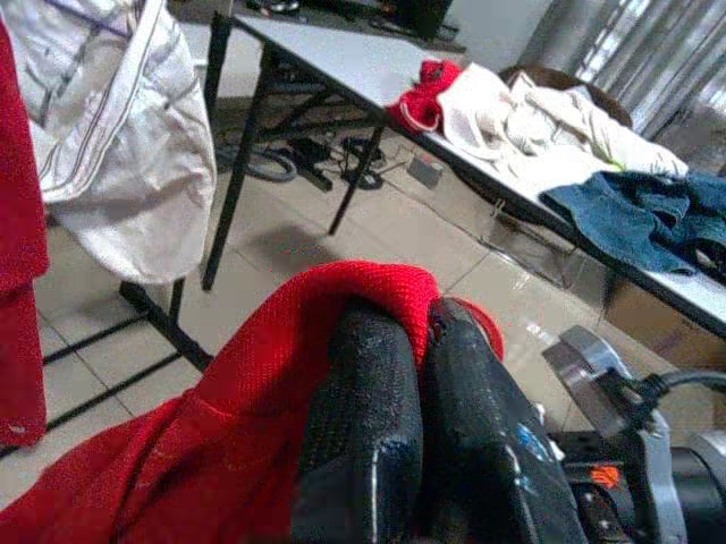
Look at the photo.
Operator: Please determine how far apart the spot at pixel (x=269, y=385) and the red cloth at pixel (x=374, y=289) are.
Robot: About 4.0 cm
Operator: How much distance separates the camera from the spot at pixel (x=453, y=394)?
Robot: About 6.3 cm
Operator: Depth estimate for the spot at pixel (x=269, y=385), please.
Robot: About 10.0 cm
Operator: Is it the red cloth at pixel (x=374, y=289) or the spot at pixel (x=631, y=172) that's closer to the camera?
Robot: The red cloth at pixel (x=374, y=289)
